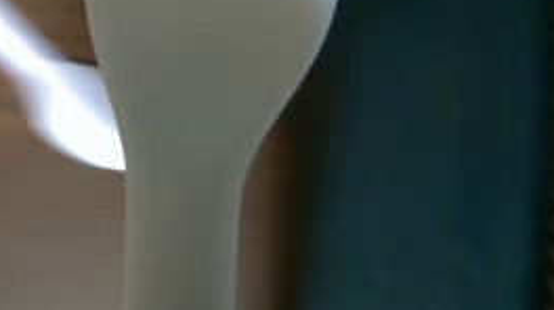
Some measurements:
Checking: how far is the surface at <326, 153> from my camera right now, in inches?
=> ~11.5 inches.
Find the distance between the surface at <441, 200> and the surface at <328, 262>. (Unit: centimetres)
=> ~5.5 centimetres.
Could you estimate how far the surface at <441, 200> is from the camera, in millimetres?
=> ~301 millimetres.
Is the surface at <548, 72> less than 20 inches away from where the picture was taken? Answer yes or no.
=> Yes.
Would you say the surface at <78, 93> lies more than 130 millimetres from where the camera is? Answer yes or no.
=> Yes.
